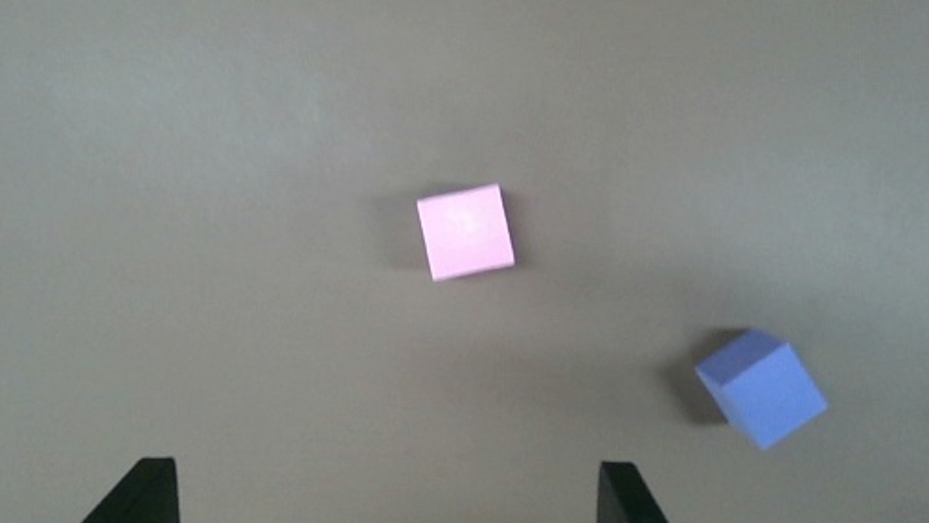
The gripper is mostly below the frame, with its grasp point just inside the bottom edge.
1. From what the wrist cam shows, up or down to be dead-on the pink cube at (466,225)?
Up
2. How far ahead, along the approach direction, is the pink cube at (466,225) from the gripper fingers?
Approximately 37.8 centimetres
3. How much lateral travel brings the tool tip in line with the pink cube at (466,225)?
Right 3.5 centimetres
